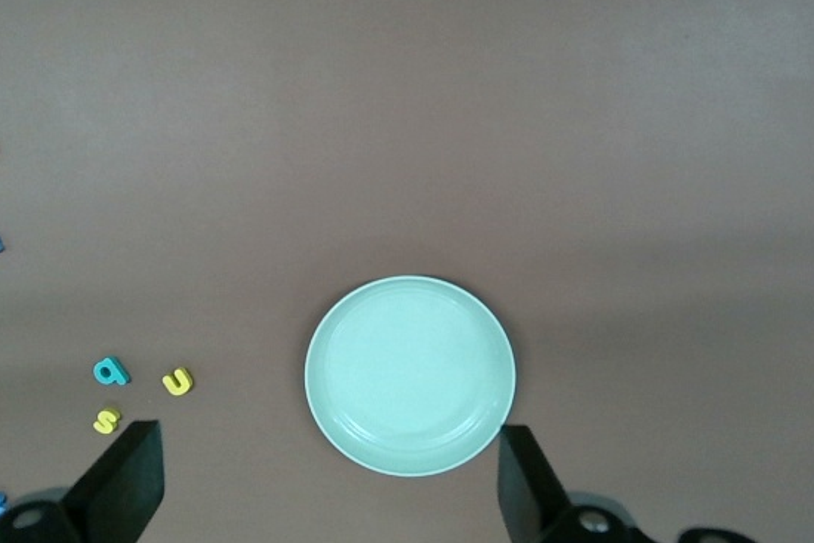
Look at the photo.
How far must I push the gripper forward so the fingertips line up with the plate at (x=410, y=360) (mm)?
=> 383
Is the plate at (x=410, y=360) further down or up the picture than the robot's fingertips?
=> up
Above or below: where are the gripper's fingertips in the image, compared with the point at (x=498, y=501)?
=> above
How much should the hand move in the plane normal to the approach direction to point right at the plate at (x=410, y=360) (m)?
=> 0.050 to the right / 0.113 down
